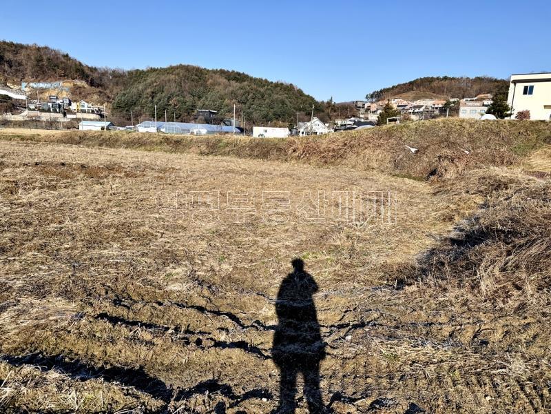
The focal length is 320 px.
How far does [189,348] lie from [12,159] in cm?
1457

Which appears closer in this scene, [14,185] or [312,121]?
[14,185]

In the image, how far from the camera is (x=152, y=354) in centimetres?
255

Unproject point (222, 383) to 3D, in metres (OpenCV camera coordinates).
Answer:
(-0.38, 1.25, 2.27)

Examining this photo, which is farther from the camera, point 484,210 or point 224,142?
point 224,142

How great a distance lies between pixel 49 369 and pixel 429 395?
8.71 ft

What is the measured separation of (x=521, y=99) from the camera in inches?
1001

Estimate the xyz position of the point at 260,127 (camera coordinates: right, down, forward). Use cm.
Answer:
(-232, -1236, 5019)

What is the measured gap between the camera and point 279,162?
1827 centimetres

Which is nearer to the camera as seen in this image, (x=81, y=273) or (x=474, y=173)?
(x=81, y=273)

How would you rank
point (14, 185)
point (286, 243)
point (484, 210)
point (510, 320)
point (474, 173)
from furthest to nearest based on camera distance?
point (474, 173), point (14, 185), point (484, 210), point (286, 243), point (510, 320)

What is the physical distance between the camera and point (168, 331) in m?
2.78

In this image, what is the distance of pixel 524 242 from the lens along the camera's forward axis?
13.2ft

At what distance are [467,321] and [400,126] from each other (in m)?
17.3

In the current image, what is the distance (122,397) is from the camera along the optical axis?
2.07 metres

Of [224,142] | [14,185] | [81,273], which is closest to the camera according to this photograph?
[81,273]

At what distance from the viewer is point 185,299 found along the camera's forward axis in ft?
11.1

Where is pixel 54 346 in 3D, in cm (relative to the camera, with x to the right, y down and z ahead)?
(-177, 111, 256)

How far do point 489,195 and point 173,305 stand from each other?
8.30 m

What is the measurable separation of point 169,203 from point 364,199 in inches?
200

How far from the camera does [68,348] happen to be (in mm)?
2549

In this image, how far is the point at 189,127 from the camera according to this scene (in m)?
51.9

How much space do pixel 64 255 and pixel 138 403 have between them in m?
2.98
